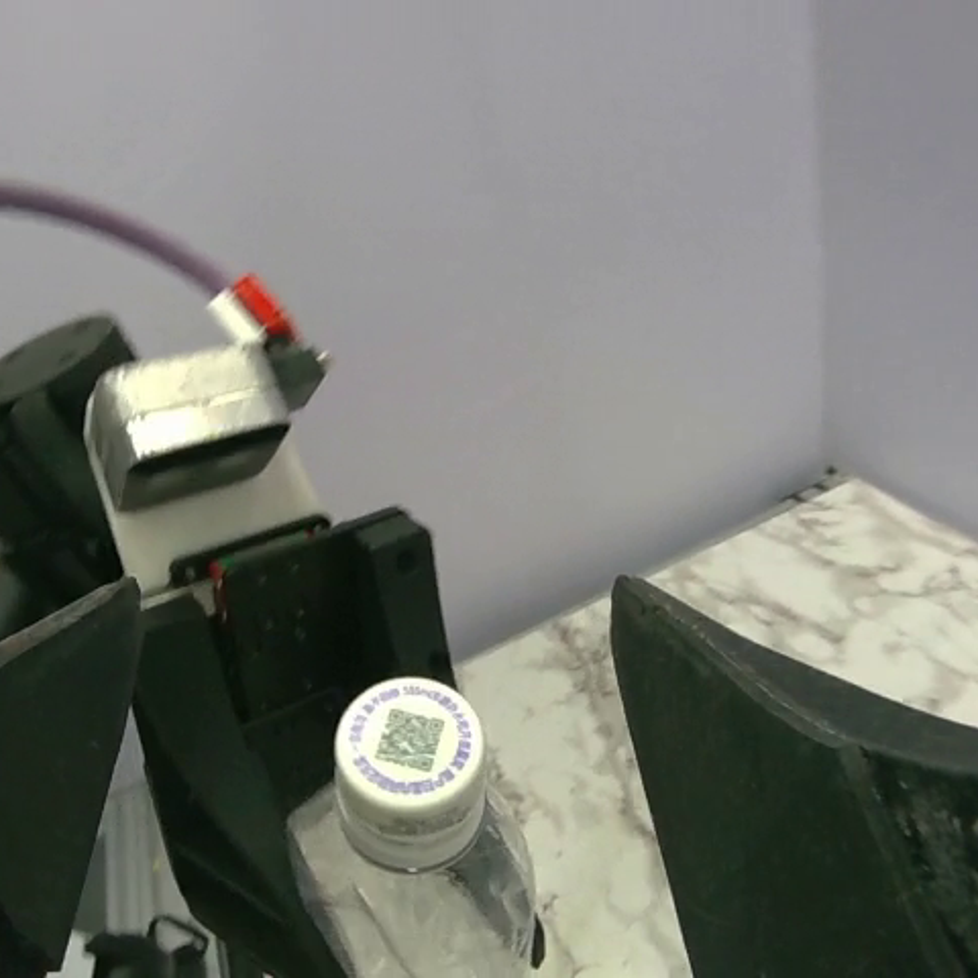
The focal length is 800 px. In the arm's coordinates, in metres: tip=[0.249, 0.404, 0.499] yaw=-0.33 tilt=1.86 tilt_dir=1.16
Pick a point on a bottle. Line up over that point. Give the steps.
Bottle: pixel (412, 866)
Spot straight below the gripper: (406, 685)
Error right in the picture ≈ -0.006 m
Error up in the picture ≈ -0.021 m
Picture right, in the arm's axes = (cos(yaw), sin(yaw)) = (cos(-0.33), sin(-0.33)) = (0.946, -0.324)
Picture up, in the arm's axes = (-sin(yaw), cos(yaw)) = (0.324, 0.946)
Move = error right · picture right + error up · picture up = -0.006 · (0.946, -0.324) + (-0.021) · (0.324, 0.946) = (-0.012, -0.018) m
Goal = tip + move = (0.249, 0.404) + (-0.012, -0.018) = (0.237, 0.386) m
Distance to move = √((-0.012)² + (-0.018)²) = 0.022 m
Lined up before the move (within 0.02 m)? 0.022 ≥ 0.02, so no
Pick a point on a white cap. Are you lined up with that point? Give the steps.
White cap: pixel (408, 742)
Spot straight below the gripper: (406, 685)
Error right in the picture ≈ -0.001 m
Error up in the picture ≈ -0.012 m
Picture right, in the arm's axes = (cos(yaw), sin(yaw)) = (cos(-0.33), sin(-0.33)) = (0.946, -0.324)
Picture up, in the arm's axes = (-sin(yaw), cos(yaw)) = (0.324, 0.946)
Move = error right · picture right + error up · picture up = -0.001 · (0.946, -0.324) + (-0.012) · (0.324, 0.946) = (-0.005, -0.011) m
Goal = tip + move = (0.249, 0.404) + (-0.005, -0.011) = (0.244, 0.393) m
Distance to move = √((-0.005)² + (-0.011)²) = 0.012 m
Lined up (within 0.02 m)? 0.012 < 0.02, so yes
